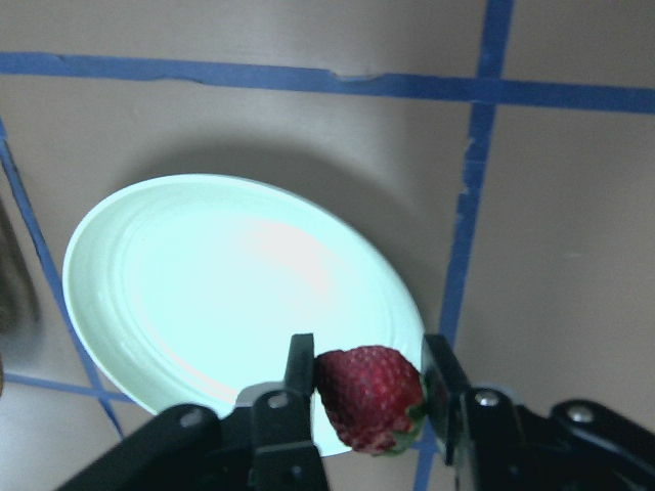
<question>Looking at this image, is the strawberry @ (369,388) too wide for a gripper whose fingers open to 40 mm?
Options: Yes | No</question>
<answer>No</answer>
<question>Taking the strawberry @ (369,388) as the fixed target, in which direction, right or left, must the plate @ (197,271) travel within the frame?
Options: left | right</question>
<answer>right</answer>
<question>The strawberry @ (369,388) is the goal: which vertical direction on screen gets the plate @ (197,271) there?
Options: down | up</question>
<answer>down</answer>
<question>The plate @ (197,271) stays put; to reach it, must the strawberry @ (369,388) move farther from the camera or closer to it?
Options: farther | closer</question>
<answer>farther</answer>
